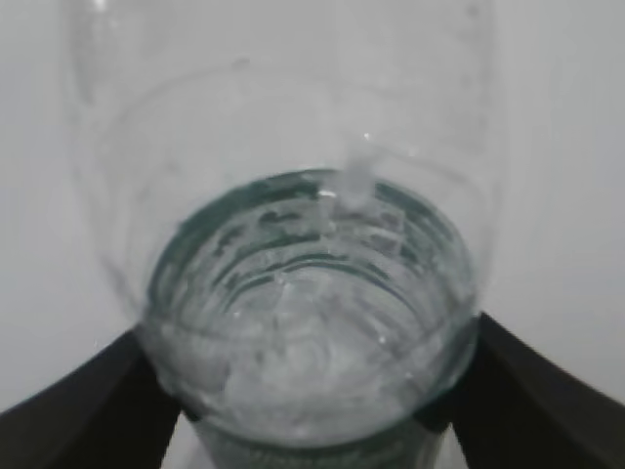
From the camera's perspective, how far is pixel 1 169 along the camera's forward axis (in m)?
0.249

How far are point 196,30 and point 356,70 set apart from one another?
132 millimetres

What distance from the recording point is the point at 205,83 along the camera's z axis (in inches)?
11.98

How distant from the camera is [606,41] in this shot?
30.2 cm

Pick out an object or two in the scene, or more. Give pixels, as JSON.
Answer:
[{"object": "bottle", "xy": [312, 292]}]

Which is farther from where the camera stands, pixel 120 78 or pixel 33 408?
pixel 120 78

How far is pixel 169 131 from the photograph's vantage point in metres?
0.271

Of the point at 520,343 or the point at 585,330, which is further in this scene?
the point at 585,330

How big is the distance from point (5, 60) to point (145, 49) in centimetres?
9.7

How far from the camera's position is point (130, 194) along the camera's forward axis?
0.771 feet

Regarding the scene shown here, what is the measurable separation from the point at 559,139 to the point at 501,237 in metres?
0.077

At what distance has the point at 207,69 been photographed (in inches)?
12.41

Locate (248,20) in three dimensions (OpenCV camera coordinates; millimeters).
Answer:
(-49, -146, 357)

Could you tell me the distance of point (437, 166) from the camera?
0.756 feet

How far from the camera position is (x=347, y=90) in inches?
11.19

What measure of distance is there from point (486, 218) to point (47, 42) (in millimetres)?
332

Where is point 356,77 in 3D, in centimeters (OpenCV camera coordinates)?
(2.6, -8.5, 29.3)

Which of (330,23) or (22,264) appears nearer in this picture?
(22,264)
